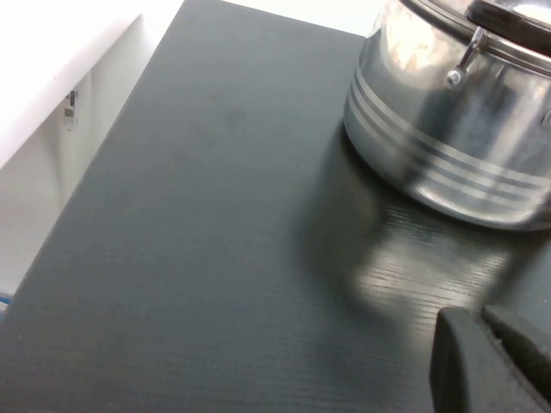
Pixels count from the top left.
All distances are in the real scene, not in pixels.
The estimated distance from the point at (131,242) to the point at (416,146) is 20 centimeters.
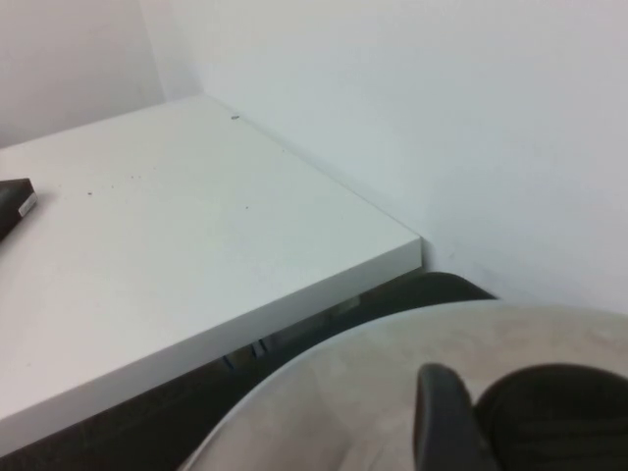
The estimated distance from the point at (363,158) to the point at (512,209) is 19 centimeters.
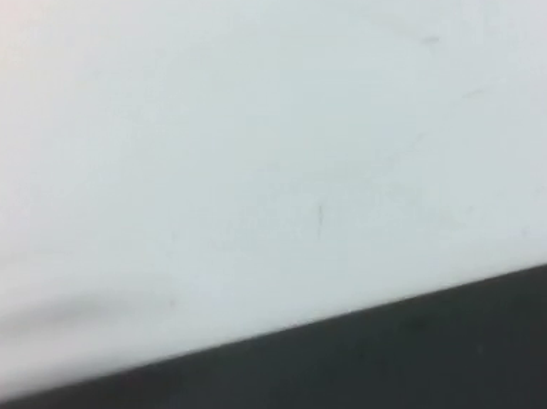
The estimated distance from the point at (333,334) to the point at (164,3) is 27 centimeters.
